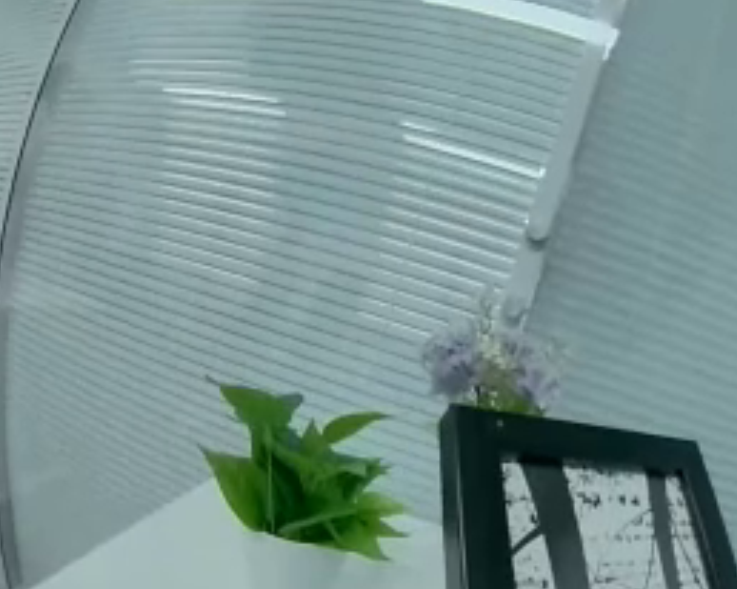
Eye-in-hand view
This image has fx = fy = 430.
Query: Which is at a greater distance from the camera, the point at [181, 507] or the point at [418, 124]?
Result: the point at [418, 124]
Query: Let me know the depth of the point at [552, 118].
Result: 55.5 centimeters
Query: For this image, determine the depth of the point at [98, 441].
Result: 77.4 centimeters
